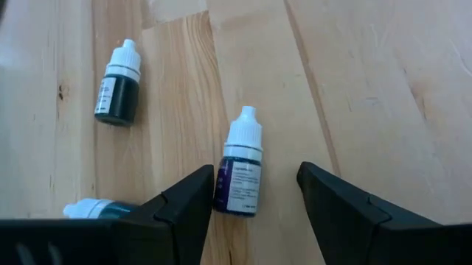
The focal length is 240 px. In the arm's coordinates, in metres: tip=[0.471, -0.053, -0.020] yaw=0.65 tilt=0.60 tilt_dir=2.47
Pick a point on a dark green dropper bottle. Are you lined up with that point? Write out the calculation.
Dark green dropper bottle: at (118, 81)
Going straight down, the gripper lands at: (259, 176)
Gap right in the picture ≈ -0.063 m
Gap up in the picture ≈ 0.043 m
Picture right, in the arm's axes = (cos(yaw), sin(yaw)) = (cos(0.65), sin(0.65)) = (0.796, 0.605)
Picture up, in the arm's axes = (-sin(yaw), cos(yaw)) = (-0.605, 0.796)
Move = gap right × picture right + gap up × picture up = -0.063 × (0.796, 0.605) + 0.043 × (-0.605, 0.796) = (-0.076, -0.004) m
New position = tip + move = (0.471, -0.053) + (-0.076, -0.004) = (0.395, -0.057) m
Distance to move = √((-0.076)² + (-0.004)²) = 0.076 m
Lined up (within 0.02 m)? 0.076 ≥ 0.02, so no
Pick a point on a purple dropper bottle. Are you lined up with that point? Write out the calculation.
Purple dropper bottle: at (240, 173)
Going straight down, the gripper lands at: (259, 176)
Gap right in the picture ≈ -0.007 m
Gap up in the picture ≈ 0.000 m
Picture right, in the arm's axes = (cos(yaw), sin(yaw)) = (cos(0.65), sin(0.65)) = (0.796, 0.605)
Picture up, in the arm's axes = (-sin(yaw), cos(yaw)) = (-0.605, 0.796)
Move = gap right × picture right + gap up × picture up = -0.007 × (0.796, 0.605) + 0.000 × (-0.605, 0.796) = (-0.006, -0.004) m
New position = tip + move = (0.471, -0.053) + (-0.006, -0.004) = (0.465, -0.057) m
Distance to move = √((-0.006)² + (-0.004)²) = 0.007 m
Lined up (within 0.02 m)? 0.007 < 0.02, so yes
